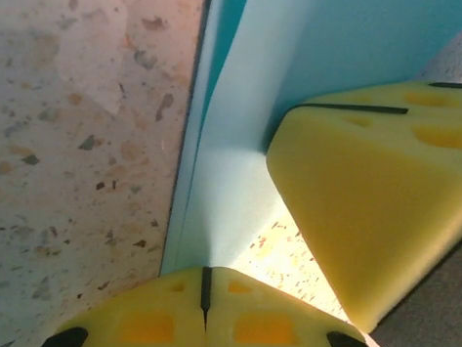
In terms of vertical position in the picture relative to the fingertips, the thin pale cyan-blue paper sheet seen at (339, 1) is further up.
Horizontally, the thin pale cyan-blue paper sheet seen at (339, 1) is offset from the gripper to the right.
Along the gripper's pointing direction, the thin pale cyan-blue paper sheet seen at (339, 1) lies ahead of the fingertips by 0.015 m.
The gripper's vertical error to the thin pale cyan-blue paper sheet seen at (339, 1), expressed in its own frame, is 0.064 m up.
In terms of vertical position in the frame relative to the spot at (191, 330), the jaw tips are further up.
